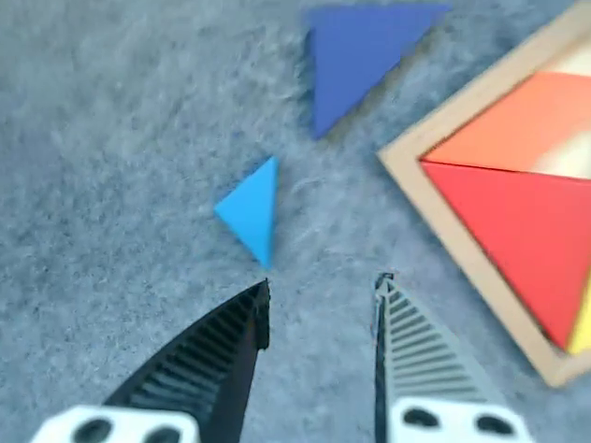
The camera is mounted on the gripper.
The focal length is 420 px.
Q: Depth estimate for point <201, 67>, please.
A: Roughly 166 mm
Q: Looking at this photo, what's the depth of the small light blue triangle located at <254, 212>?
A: Roughly 170 mm
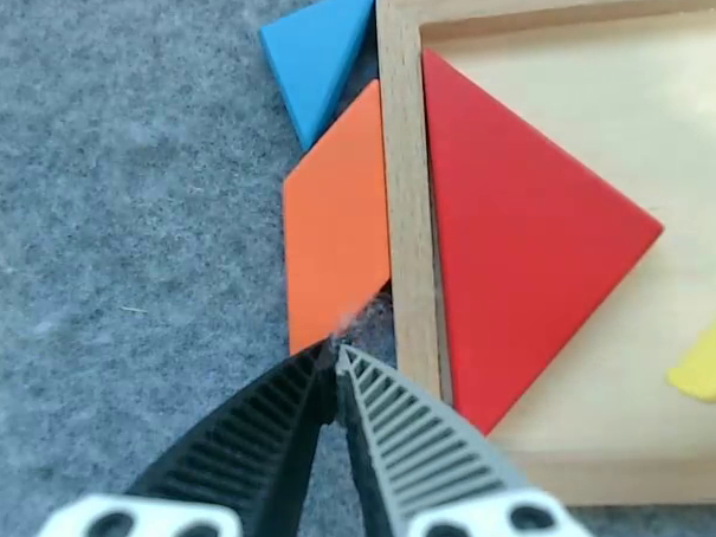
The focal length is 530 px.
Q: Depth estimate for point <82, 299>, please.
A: Roughly 138 mm
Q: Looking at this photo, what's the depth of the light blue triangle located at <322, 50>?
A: Roughly 129 mm
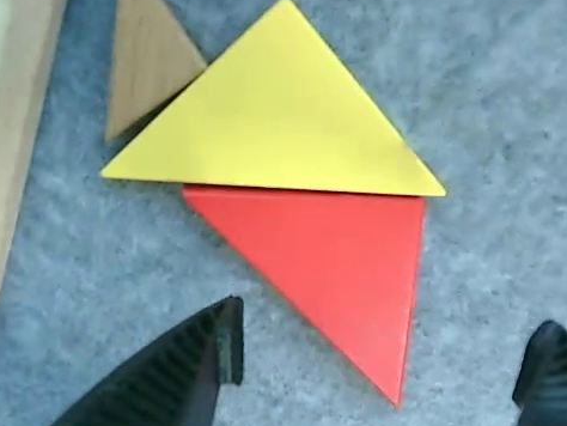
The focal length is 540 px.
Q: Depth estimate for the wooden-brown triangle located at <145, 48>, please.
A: Roughly 137 mm
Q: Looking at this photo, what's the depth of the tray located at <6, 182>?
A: Roughly 144 mm
